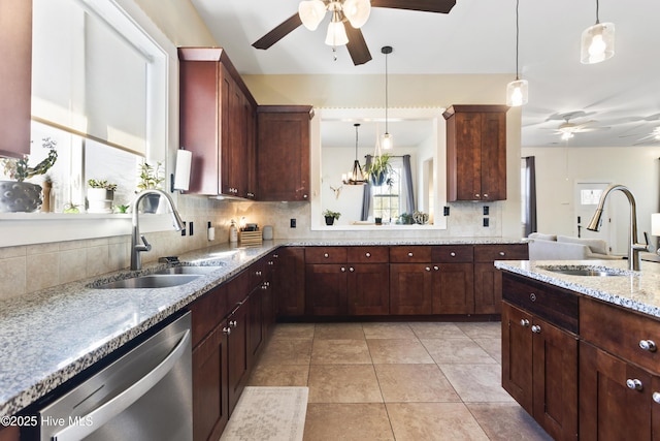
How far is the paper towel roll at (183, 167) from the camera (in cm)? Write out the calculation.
Opposite edges: (185, 149), (180, 191)
Actual size: about 30.8 cm
Size in pixels = sqrt((185 - 180)^2 + (191 - 149)^2) = 42 px
Focal length: about 310 px
Distance from the camera = focal length * actual size / size in pixels = 310 * 30.8 / 42 = 227.3 cm
